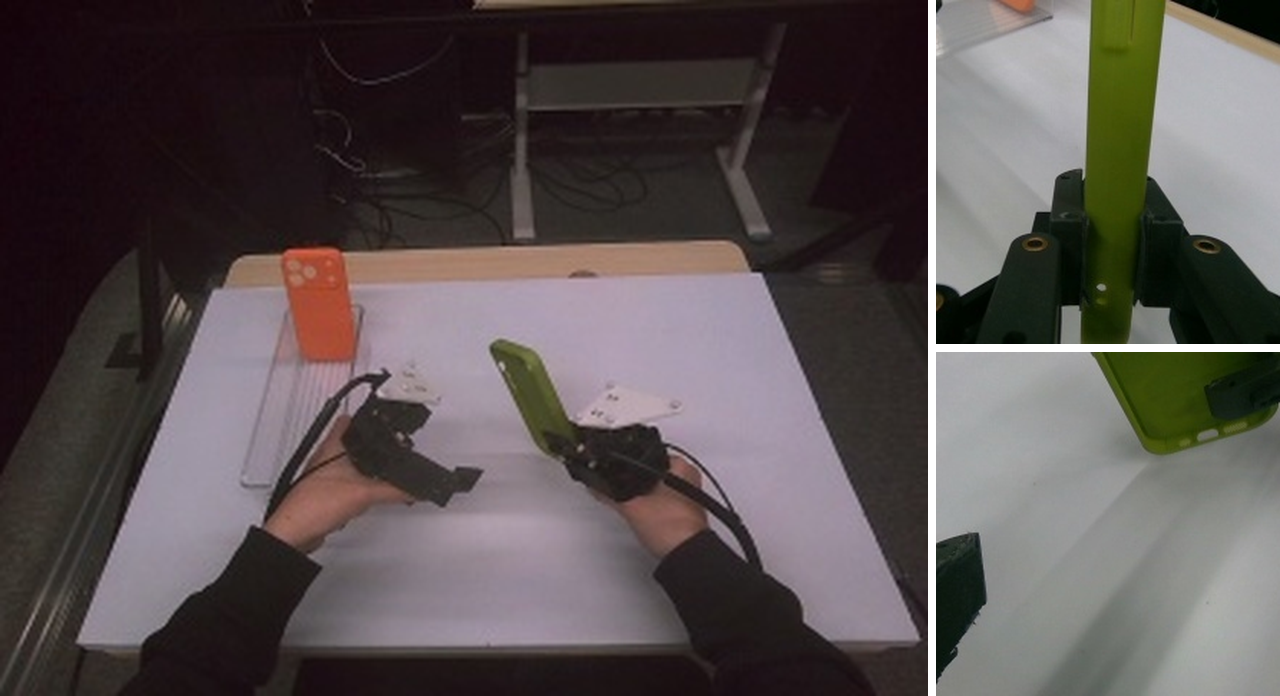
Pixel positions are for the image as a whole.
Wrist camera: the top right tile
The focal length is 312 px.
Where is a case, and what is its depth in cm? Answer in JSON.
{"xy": [1123, 108], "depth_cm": 6.9}
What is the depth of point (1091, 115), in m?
0.07
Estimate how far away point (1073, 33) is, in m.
0.31
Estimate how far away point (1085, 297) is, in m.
0.08
